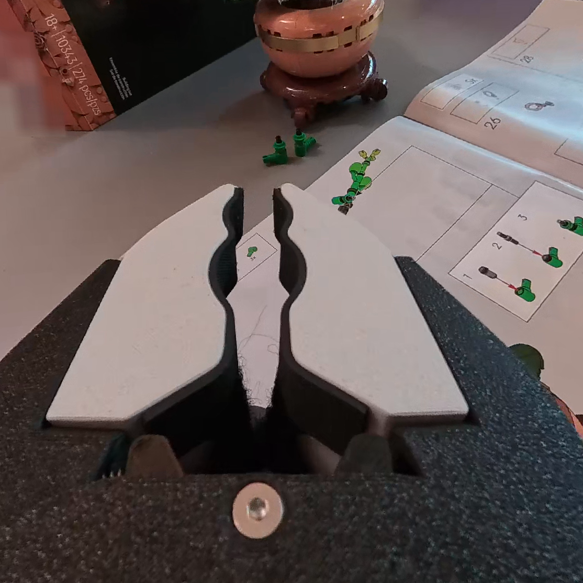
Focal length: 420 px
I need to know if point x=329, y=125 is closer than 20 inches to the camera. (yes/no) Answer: Yes
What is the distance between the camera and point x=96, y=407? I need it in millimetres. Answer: Roughly 67 millimetres.
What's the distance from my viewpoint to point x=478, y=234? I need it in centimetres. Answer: I'd say 21.9 centimetres.
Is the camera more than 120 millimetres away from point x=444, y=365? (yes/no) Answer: No
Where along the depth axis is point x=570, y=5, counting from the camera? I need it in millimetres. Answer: It's about 320 millimetres away.
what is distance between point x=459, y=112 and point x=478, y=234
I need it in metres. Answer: About 0.099 metres, straight-line.
